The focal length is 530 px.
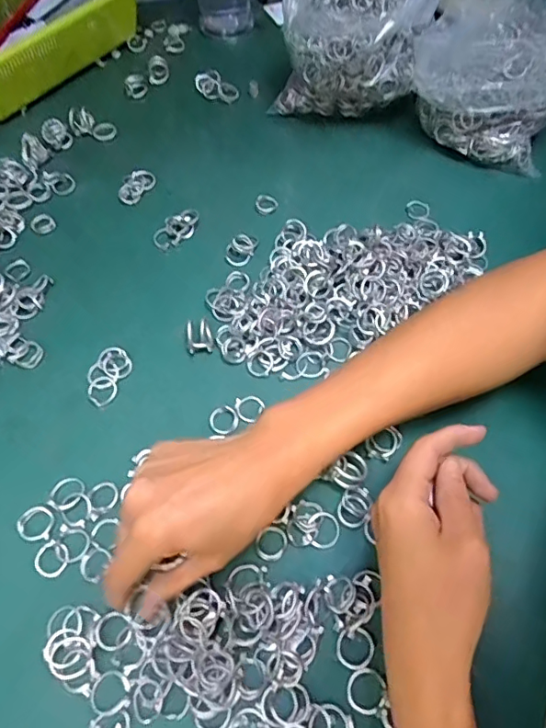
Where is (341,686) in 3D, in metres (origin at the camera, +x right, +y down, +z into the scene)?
(0.038, 0.177, 0.295)

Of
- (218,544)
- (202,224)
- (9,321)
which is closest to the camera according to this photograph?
(218,544)

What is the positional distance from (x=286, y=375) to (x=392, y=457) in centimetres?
9.8

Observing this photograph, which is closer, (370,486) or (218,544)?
(218,544)

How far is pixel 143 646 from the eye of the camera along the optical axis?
0.308 m

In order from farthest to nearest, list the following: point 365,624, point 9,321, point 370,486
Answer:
point 9,321
point 370,486
point 365,624

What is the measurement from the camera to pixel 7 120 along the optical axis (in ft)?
1.866

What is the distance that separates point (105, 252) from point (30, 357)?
11.6cm

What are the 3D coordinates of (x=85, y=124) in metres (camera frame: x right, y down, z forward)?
(-0.192, -0.246, 0.546)

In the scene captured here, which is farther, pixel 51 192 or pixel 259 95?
pixel 259 95

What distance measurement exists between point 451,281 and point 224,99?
335 mm

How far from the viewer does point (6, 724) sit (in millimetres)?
299

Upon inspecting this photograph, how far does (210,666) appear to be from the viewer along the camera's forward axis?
29.6 centimetres

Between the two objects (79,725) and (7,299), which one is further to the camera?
(7,299)

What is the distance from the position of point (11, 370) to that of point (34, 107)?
0.337 m

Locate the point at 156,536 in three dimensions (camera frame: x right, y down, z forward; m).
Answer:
(-0.057, 0.085, 0.268)

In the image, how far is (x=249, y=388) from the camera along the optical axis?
0.396 meters

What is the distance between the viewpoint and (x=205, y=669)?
11.63 inches

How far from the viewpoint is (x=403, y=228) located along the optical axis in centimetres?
45.8

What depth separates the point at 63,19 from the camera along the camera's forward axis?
58.3 cm

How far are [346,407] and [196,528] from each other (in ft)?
0.346

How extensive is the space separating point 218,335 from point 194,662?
220mm

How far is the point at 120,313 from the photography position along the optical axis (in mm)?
440
